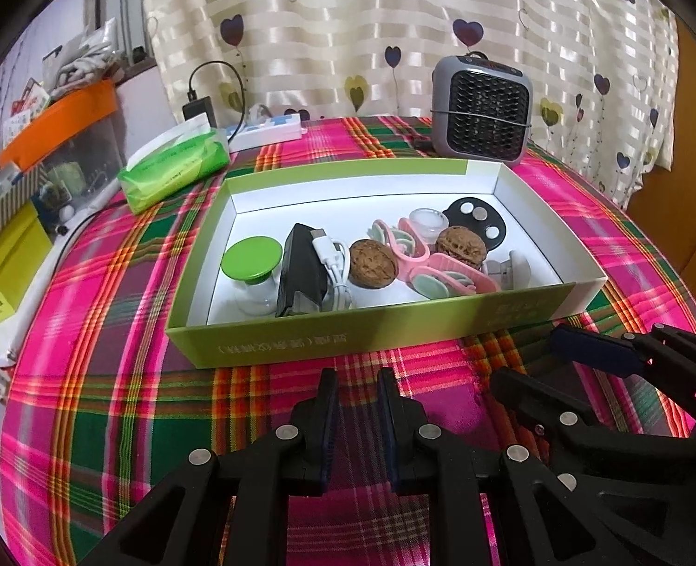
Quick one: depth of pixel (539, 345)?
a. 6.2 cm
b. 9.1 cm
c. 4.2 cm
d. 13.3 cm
d
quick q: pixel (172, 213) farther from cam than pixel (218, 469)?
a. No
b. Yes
b
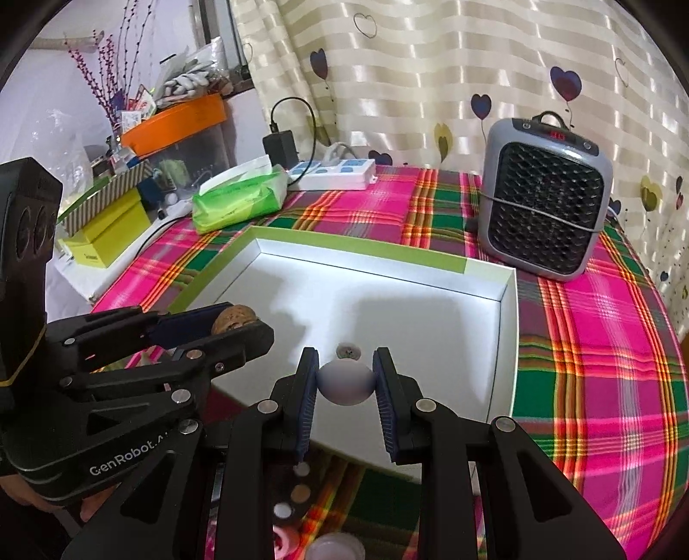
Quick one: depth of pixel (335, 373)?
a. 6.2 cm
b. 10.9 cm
b
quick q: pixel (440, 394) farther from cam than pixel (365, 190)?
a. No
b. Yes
a
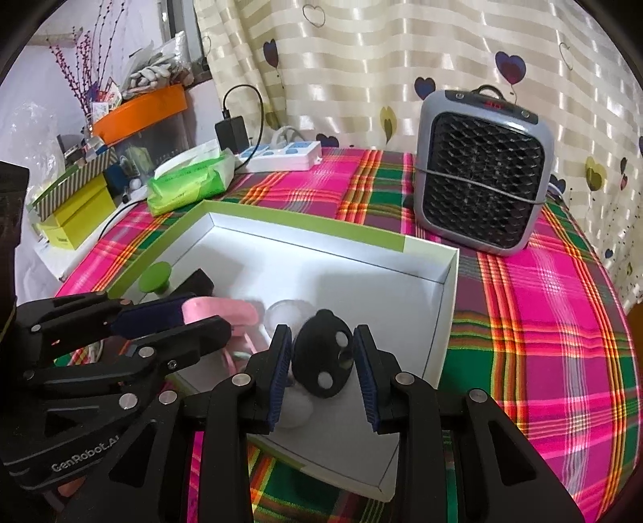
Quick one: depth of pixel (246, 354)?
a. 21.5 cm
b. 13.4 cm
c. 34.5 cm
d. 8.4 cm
b
